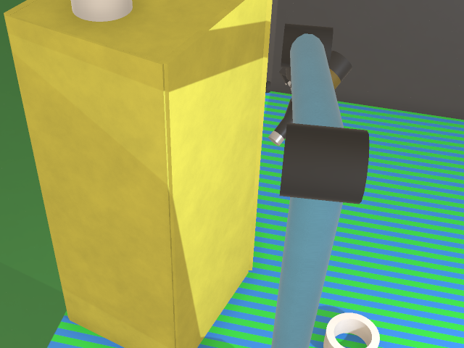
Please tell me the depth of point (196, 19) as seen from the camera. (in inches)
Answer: Depth: 36.6 in.
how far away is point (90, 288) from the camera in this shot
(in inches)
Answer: Roughly 49.3 in from the viewpoint.
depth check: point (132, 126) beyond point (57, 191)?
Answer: no
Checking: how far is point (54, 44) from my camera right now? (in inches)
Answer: Around 35.8 in.
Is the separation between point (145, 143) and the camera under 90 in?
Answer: yes
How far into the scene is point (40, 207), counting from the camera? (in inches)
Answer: Looks like 102.9 in.
